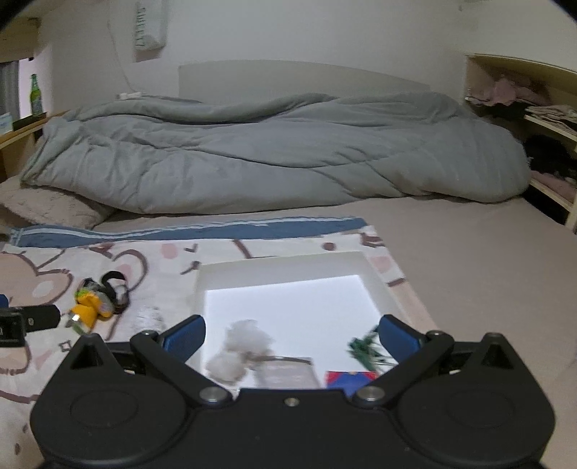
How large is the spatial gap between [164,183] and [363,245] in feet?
1.66

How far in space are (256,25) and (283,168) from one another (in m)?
0.76

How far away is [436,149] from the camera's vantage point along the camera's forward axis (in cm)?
75.6

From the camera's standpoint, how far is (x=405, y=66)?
0.99m

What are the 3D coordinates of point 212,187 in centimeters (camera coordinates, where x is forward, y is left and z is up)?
(63.9, 20.4, 15.7)

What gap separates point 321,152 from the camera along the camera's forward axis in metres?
0.69

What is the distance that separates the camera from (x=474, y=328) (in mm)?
370

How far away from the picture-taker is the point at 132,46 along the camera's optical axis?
76.1 centimetres

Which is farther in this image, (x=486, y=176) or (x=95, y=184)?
(x=486, y=176)

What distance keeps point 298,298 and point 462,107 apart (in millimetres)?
1229

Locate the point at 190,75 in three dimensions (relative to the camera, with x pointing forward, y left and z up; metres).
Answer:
(0.910, 0.444, 0.748)

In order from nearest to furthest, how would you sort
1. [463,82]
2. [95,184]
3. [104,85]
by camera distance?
[95,184], [104,85], [463,82]

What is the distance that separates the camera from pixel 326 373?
1.024 feet

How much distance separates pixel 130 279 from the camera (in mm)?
426

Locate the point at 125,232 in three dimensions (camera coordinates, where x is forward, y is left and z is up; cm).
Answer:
(59.0, 43.1, 4.6)

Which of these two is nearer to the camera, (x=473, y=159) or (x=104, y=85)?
(x=473, y=159)

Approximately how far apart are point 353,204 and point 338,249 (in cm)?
25.3

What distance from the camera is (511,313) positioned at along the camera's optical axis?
38.5cm

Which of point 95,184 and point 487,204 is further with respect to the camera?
point 487,204

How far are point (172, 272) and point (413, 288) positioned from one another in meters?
0.44

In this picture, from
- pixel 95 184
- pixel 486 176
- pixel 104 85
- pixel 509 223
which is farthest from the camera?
pixel 104 85

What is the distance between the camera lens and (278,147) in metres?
0.69

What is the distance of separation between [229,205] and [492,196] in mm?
879
